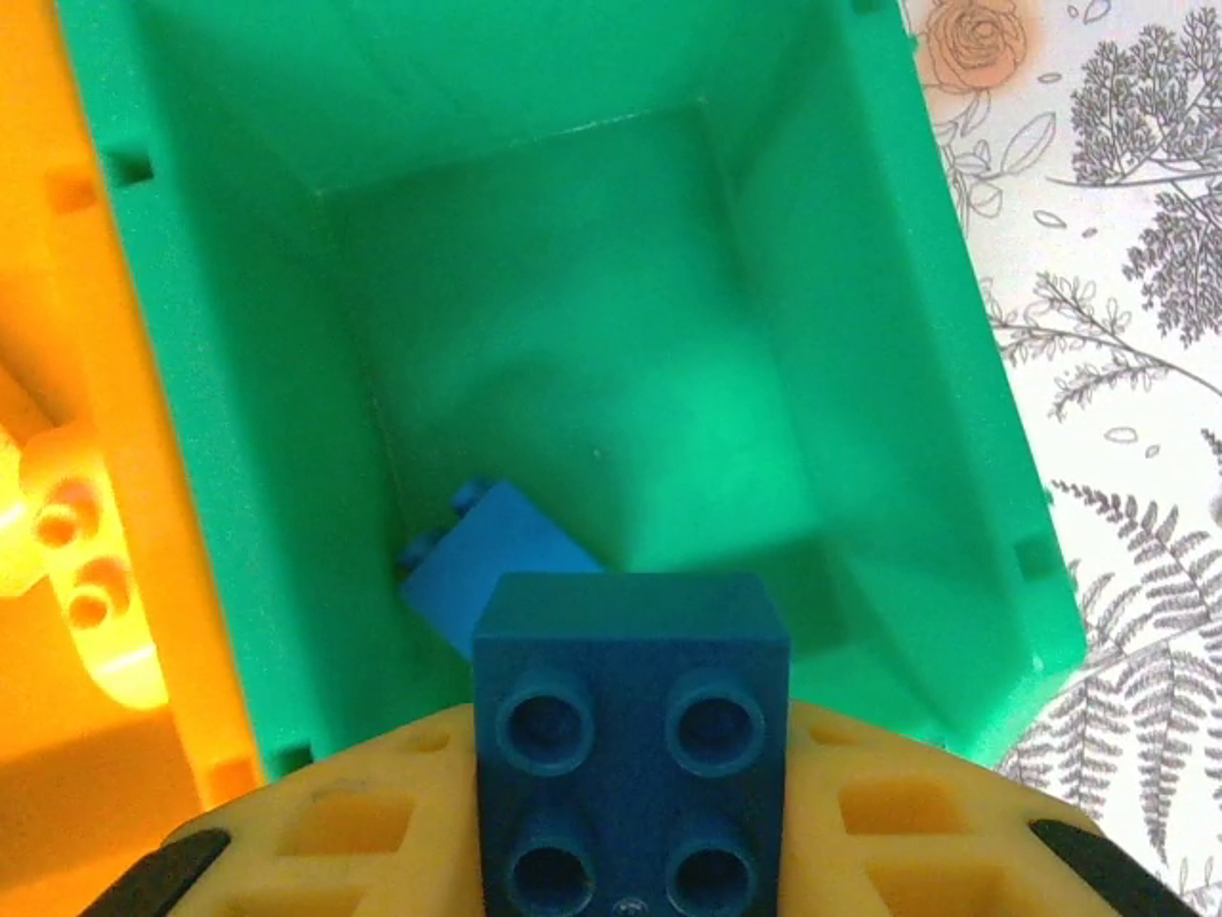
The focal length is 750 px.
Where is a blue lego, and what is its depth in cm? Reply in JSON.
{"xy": [634, 688], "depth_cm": 7.1}
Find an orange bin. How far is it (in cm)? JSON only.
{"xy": [125, 736], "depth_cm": 17.6}
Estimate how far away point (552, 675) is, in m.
0.070
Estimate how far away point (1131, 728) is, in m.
0.192
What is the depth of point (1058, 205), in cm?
19.4
